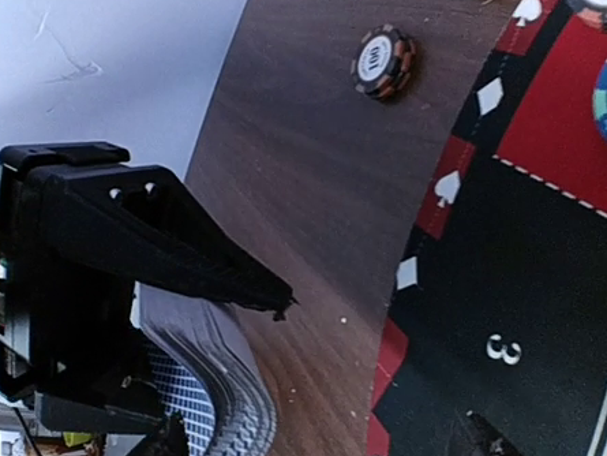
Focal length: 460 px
Operator: Between the surface at [306, 408] and the surface at [26, 219], which is nearer the lens?
Robot: the surface at [26, 219]
Operator: Which would the camera see as farther away: the surface at [412, 266] or the surface at [186, 428]?
Robot: the surface at [412, 266]
Operator: How far off is the surface at [26, 219] from the surface at [274, 239]?
Robot: 19.4 cm
